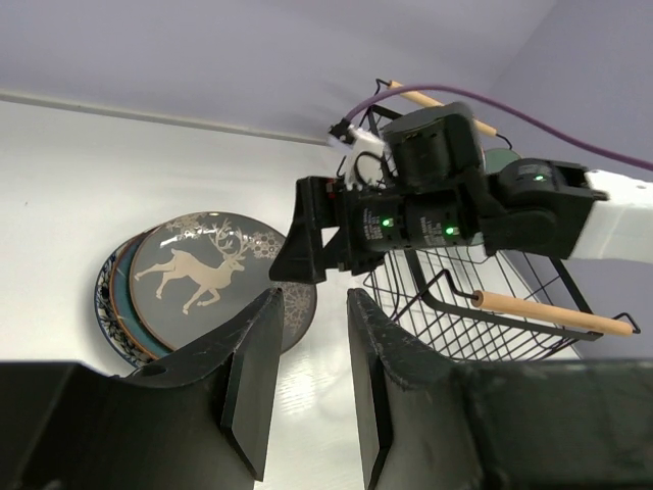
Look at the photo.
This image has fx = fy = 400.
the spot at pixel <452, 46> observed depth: 31.4 in.
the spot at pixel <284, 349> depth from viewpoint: 16.8 in.
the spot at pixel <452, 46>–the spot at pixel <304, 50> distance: 12.6 in.
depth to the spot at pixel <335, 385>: 18.6 in.
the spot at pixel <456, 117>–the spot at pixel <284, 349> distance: 11.1 in.
